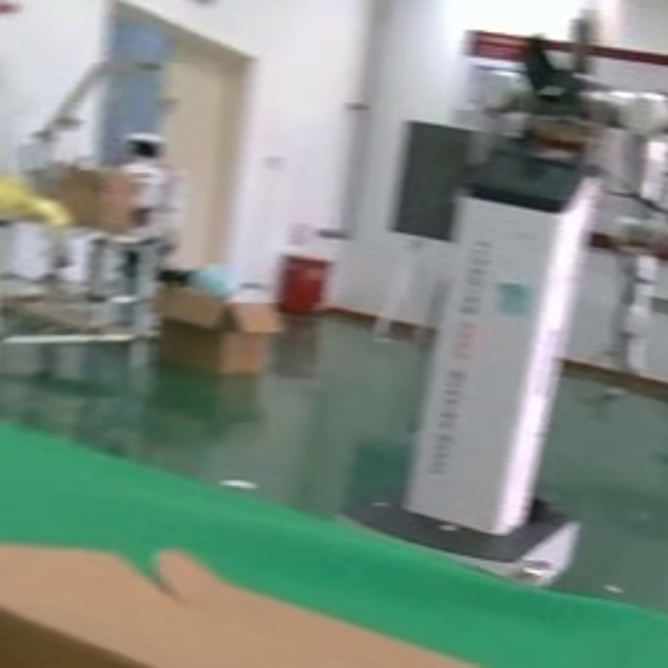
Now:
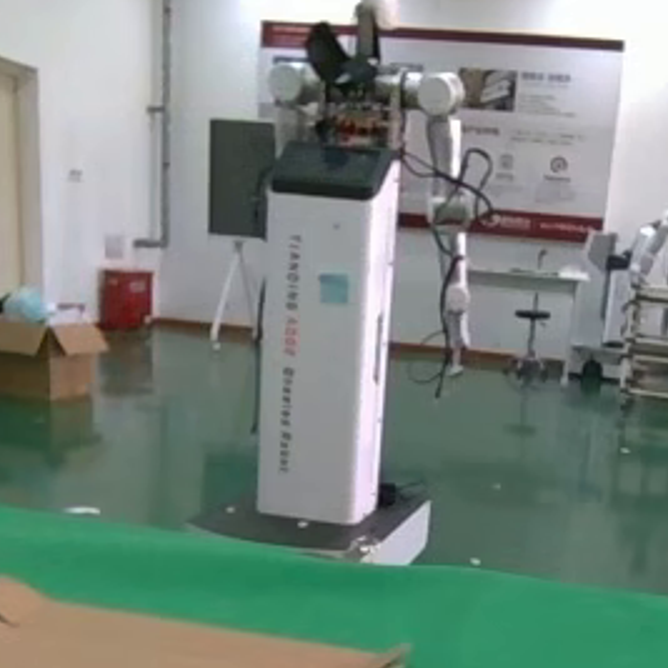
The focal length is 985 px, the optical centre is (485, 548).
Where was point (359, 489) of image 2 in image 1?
[509, 500]
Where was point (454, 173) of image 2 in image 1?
[647, 196]
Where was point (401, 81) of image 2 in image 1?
[605, 98]
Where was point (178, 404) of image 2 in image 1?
[338, 392]
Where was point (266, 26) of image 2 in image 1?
[472, 35]
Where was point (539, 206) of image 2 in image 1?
out of view
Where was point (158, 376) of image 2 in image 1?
[323, 363]
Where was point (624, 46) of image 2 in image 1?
out of view
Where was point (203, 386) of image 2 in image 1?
[364, 378]
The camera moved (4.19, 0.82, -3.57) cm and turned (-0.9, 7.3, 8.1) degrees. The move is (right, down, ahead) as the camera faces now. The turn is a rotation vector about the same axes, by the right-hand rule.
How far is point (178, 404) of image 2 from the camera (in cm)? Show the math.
In image 1: (338, 392)
Lens distortion: small
With the camera's turn undone = (338, 392) rotated by (0.9, -7.3, -8.1) degrees = (184, 403)
Parallax in x = 184 - 178 = 6 px, too small to triangulate
Depth by eye: about 511.7 cm
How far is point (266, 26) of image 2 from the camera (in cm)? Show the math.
In image 1: (472, 35)
Lens distortion: too large to triangulate
Depth by eye: about 635.9 cm
